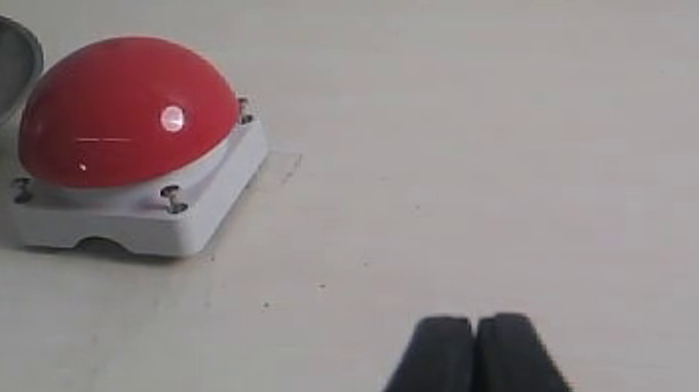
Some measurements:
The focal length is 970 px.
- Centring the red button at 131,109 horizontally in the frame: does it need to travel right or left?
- Right
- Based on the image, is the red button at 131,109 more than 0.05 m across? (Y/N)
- Y
